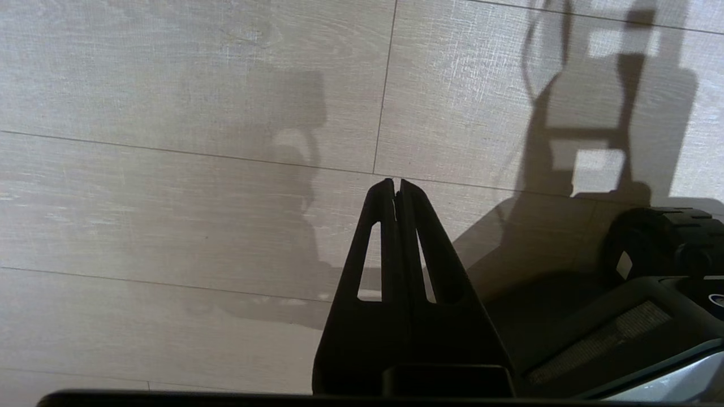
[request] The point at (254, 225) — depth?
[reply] Around 47.8 cm.
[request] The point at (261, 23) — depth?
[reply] Around 38.3 cm.
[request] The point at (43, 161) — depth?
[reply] Around 44.9 cm.
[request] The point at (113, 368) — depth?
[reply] Around 58.1 cm.
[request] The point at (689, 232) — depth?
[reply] Around 36.7 cm.
